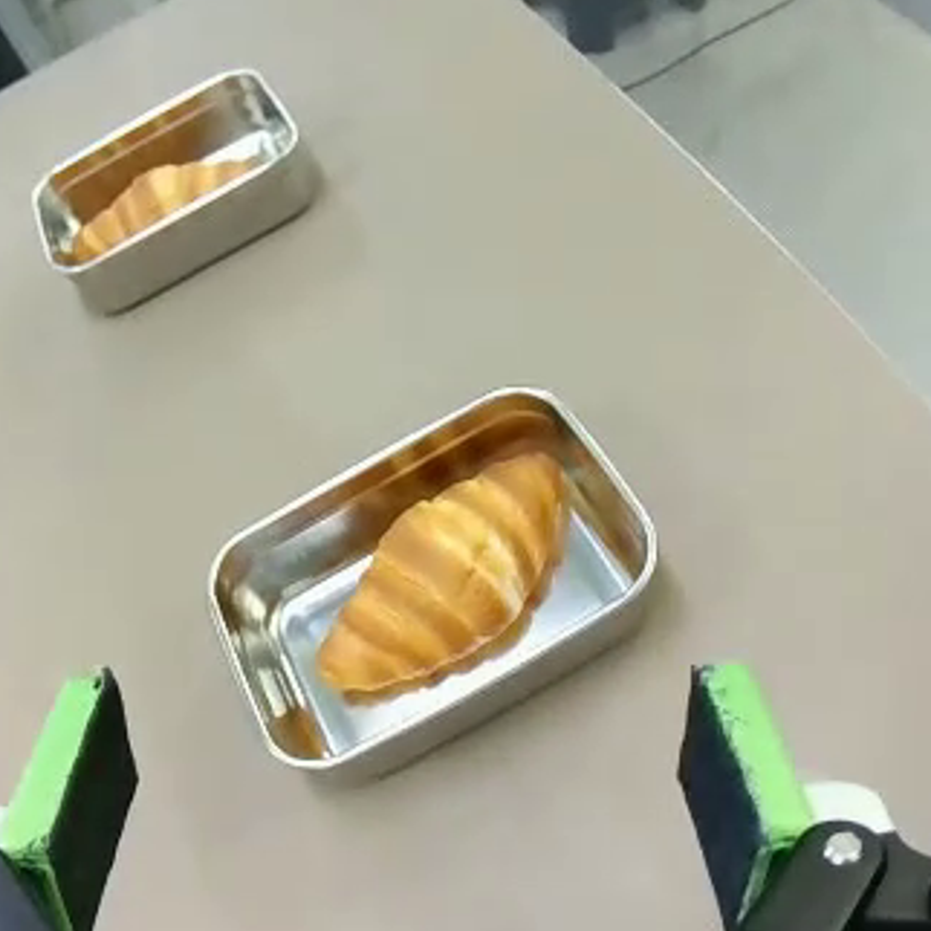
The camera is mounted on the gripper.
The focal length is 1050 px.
**Question:** check: width of the croissant < 0.05 m? True or false?
**Answer:** False

**Question:** Say the depth of the croissant. Use meters. Number only.
**Answer:** 0.453

**Question:** Looking at this picture, how long is the croissant? Use meters. Number only.
**Answer:** 0.136

